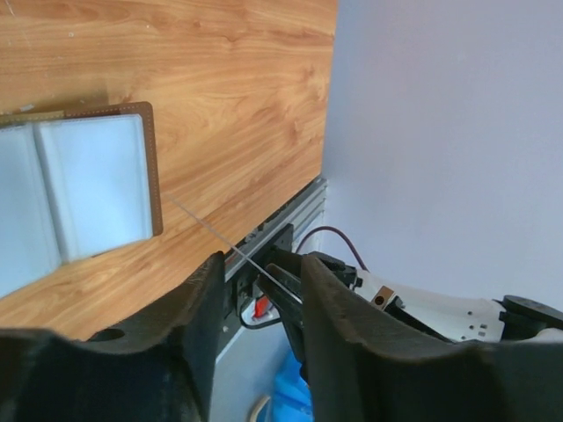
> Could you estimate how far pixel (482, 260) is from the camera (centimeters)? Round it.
77 cm
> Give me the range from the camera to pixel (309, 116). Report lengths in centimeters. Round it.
65 cm
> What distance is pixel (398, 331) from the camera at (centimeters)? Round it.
8 cm
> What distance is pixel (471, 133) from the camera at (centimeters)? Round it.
69 cm
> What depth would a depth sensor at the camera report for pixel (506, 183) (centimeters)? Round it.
70 cm
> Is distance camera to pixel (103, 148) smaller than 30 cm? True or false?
true
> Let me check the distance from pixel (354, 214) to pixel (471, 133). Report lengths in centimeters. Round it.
28 cm
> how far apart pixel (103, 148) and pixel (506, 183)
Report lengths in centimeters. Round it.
69 cm
